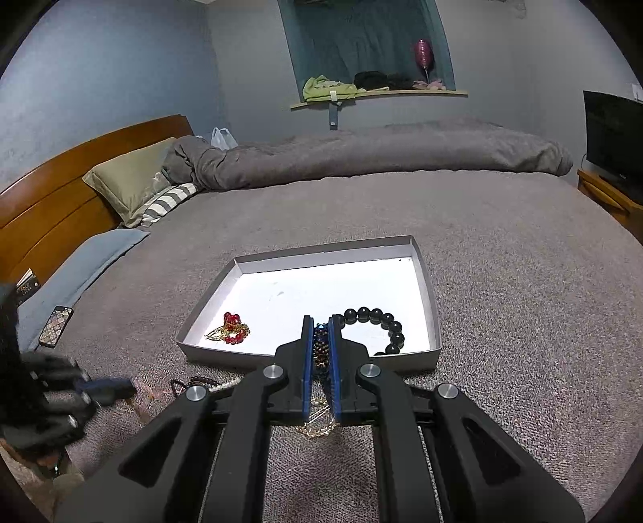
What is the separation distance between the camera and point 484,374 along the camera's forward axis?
0.168 meters

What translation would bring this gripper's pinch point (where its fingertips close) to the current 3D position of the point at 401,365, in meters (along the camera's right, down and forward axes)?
(0.070, 0.051, 0.063)

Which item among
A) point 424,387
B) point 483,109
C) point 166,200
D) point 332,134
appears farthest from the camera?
point 483,109

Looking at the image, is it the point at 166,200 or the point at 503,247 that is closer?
the point at 503,247

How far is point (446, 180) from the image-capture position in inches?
23.06

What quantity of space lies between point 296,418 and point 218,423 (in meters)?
0.026

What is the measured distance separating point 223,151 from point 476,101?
6.808ft

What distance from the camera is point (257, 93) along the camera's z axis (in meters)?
1.881

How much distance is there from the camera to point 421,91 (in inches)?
63.21

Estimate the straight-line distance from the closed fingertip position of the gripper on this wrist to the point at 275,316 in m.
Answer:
0.190

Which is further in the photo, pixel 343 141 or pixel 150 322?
pixel 343 141

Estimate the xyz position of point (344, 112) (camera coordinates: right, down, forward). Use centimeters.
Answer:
(22.4, -132.9, 187.4)

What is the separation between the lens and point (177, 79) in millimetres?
1304

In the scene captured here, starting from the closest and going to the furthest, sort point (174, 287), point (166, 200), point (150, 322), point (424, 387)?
point (424, 387) < point (150, 322) < point (174, 287) < point (166, 200)

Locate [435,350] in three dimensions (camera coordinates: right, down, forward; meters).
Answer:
(0.095, 0.070, 0.178)

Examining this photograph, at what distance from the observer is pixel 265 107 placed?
195.7cm

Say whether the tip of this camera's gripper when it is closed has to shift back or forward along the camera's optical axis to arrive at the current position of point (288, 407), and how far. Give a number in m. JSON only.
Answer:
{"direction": "back", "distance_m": 0.063}

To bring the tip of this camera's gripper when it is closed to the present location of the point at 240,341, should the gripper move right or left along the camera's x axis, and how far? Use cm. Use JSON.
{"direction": "left", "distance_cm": 9.7}

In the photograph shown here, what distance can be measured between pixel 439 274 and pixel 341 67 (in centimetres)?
269.8

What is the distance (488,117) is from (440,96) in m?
0.490

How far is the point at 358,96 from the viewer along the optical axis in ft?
5.783

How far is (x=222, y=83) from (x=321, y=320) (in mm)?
2602

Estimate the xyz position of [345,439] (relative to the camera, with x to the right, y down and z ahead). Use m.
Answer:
(0.021, 0.139, 0.160)

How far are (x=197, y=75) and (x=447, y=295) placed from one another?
2.430 m

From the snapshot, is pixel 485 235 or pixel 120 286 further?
pixel 120 286

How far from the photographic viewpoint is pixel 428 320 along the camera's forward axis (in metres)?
0.232

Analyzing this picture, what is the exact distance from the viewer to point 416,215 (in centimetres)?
45.6
